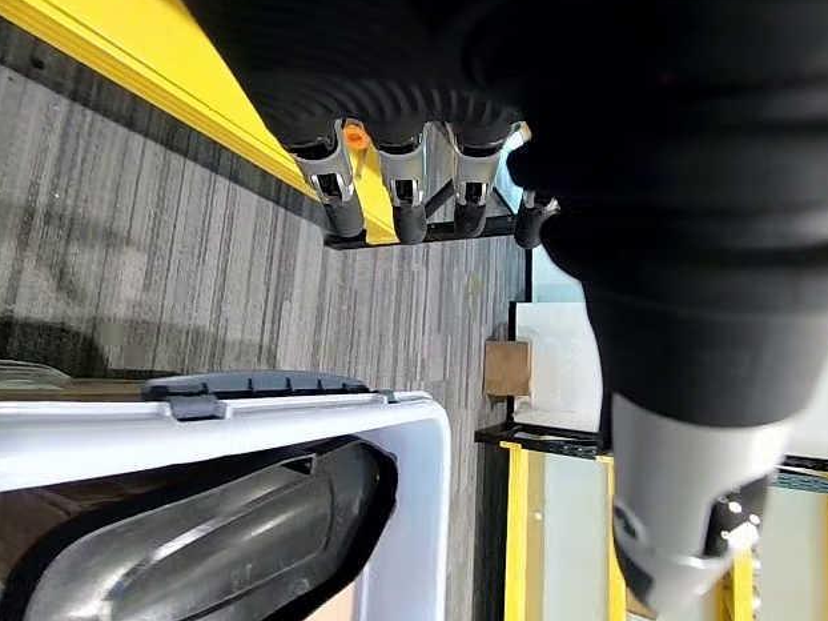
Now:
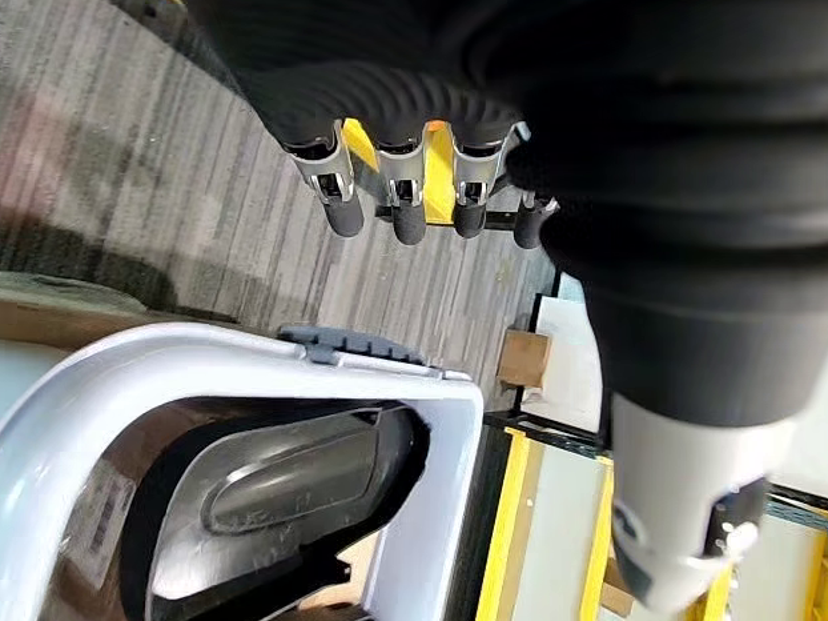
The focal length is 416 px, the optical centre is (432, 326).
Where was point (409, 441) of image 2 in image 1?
[374, 476]
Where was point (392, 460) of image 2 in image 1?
[356, 502]
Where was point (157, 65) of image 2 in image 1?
[53, 118]
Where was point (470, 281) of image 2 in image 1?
[439, 298]
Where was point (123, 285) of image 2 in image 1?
[41, 356]
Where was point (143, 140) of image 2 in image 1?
[45, 198]
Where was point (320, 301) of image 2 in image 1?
[276, 342]
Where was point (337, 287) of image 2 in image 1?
[293, 323]
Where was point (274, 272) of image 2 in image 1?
[219, 318]
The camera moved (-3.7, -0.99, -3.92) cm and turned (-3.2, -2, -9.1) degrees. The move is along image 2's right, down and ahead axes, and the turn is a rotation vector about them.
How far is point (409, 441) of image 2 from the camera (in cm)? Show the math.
Match in image 1: (374, 476)
Lens distortion: small
With the camera's turn undone = (374, 476) rotated by (3.2, 2, 9.1) degrees = (369, 440)
Shift in x = 369 - 409 = -40 px
Pixels from centre = 369 - 432 = -63 px
Depth = (focal length * move right - pixels from centre * move ahead) / shift = (416 * (-3.7) - (-63) * (-3.92)) / (-40) = (-1539.2 - 246.96) / (-40) = -1786.16 / (-40) = 44.7 cm
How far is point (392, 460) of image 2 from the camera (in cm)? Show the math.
Match in image 1: (356, 502)
Lens distortion: small
With the camera's turn undone = (356, 502) rotated by (3.2, 2, 9.1) degrees = (348, 462)
Shift in x = 348 - 392 = -44 px
Pixels from centre = 348 - 432 = -84 px
Depth = (focal length * move right - pixels from centre * move ahead) / shift = (416 * (-3.7) - (-84) * (-3.92)) / (-44) = (-1539.2 - 329.28) / (-44) = -1868.48 / (-44) = 42.5 cm
